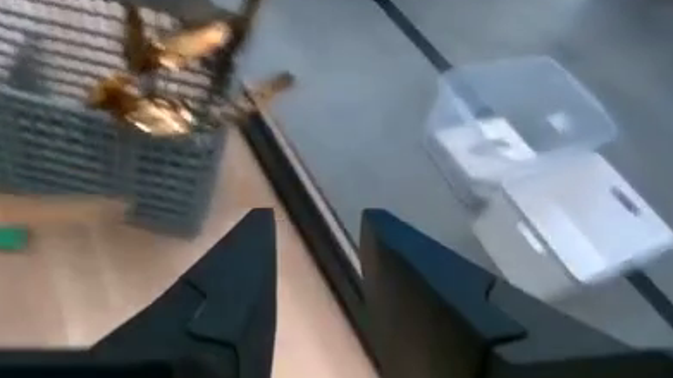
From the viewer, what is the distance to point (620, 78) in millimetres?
2337

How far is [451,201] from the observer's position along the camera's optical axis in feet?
5.57

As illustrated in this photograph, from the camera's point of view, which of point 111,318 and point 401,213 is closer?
point 111,318

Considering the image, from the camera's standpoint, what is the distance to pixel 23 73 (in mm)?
356

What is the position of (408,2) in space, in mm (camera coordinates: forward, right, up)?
(2278, 290, 761)

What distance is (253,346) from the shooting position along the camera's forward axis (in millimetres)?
75

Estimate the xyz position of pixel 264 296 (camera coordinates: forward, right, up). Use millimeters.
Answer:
(83, -11, -16)

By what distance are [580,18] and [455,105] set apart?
4.002 feet

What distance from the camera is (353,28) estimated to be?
207.9 centimetres

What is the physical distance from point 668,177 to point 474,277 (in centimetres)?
224.6

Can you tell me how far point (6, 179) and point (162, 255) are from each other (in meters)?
0.13

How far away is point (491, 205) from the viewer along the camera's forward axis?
5.125 feet

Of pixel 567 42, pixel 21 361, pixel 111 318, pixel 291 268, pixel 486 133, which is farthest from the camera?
pixel 567 42

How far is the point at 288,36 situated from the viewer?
1.94 metres

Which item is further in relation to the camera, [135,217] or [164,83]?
[135,217]

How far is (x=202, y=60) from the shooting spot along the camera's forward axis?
1.177 feet

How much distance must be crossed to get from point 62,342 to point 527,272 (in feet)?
4.33
